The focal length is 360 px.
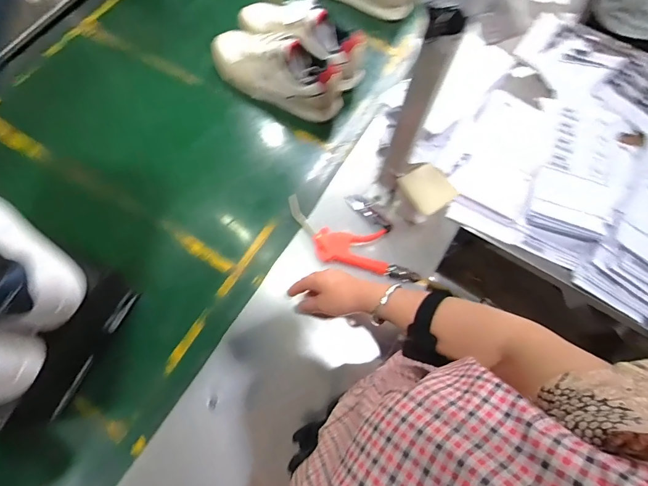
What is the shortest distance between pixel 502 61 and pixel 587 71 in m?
0.214

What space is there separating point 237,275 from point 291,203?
0.161 metres

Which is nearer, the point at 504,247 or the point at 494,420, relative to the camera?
the point at 494,420

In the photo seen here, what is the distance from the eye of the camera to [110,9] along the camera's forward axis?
2.800 ft

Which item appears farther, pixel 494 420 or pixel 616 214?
pixel 616 214

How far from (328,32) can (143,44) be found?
0.459 m

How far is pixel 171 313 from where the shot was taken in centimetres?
65.9

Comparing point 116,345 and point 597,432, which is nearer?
point 597,432

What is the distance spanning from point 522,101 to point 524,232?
0.916ft

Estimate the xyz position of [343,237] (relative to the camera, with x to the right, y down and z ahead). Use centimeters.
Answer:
(3.3, -1.0, 60.6)

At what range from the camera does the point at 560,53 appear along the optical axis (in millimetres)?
789

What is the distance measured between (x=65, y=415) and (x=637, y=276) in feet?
3.047

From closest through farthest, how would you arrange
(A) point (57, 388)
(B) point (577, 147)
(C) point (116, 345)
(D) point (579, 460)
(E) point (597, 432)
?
(D) point (579, 460), (E) point (597, 432), (A) point (57, 388), (C) point (116, 345), (B) point (577, 147)

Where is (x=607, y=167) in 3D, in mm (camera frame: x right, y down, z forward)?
(526, -140, 669)

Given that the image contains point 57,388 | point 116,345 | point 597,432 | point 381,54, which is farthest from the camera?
point 381,54

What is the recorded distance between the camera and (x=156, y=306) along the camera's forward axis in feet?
2.122

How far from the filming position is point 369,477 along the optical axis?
0.771ft

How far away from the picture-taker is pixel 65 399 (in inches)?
21.52

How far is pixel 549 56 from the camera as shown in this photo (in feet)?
2.563

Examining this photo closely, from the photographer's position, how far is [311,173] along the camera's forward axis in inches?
28.73

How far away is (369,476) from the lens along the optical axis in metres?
0.235

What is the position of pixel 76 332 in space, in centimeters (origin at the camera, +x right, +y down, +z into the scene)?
(-39.0, 14.0, 56.8)

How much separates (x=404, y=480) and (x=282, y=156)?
0.624m
